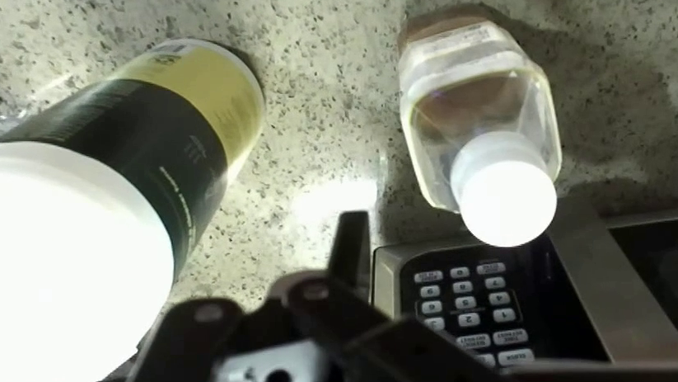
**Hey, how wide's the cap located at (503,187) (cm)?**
Close to 3.0 cm.

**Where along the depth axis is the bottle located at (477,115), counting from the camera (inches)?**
Looks like 8.5 in.

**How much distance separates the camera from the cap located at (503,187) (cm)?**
Approximately 19.1 cm.

